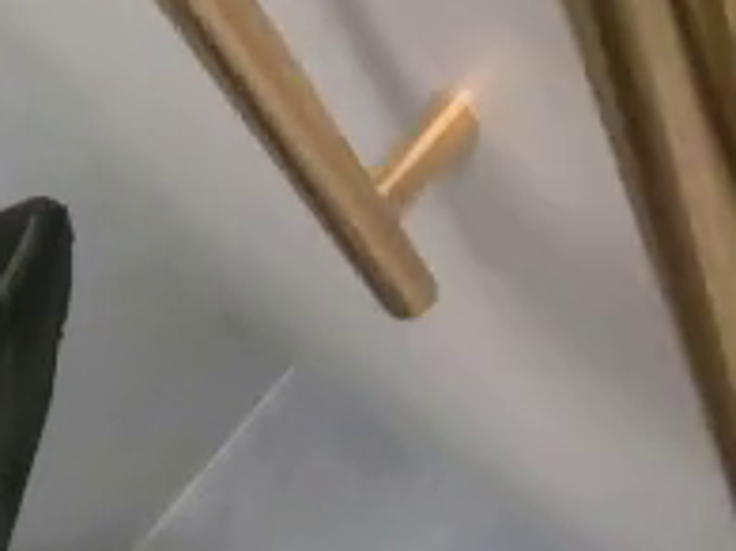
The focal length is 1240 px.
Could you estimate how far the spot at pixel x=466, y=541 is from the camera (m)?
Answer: 0.791 metres
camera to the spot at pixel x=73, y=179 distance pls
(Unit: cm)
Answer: 69.9 centimetres
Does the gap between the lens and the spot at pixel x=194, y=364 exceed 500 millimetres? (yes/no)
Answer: yes
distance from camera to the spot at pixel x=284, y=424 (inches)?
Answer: 34.8 inches
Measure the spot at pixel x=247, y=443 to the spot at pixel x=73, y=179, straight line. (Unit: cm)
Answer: 26.1 centimetres
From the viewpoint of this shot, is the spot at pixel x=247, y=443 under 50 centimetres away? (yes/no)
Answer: no
